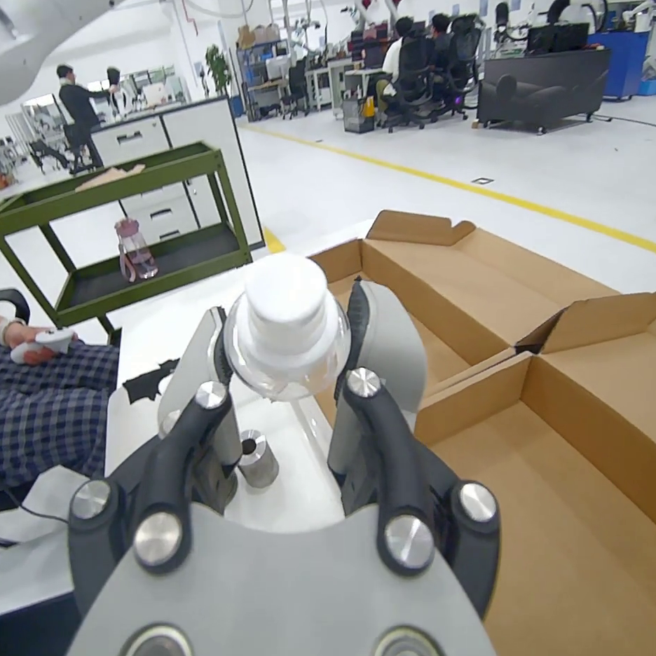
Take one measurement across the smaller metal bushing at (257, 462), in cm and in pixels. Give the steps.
Real span ≈ 6.1 cm
Opposite edges: (242, 432), (268, 485)
Apparent span = √((268 - 242)² + (485 - 432)²) = 59 px
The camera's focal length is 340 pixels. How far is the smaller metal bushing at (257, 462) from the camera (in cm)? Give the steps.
Distance from the camera = focal length · real span / apparent span = 340 · 6.1 / 59 = 35.2 cm
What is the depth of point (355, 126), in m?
4.444
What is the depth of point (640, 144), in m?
2.421
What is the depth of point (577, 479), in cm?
27.6
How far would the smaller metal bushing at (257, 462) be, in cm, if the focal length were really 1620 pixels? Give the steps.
Distance from the camera = focal length · real span / apparent span = 1620 · 6.1 / 59 = 167.5 cm
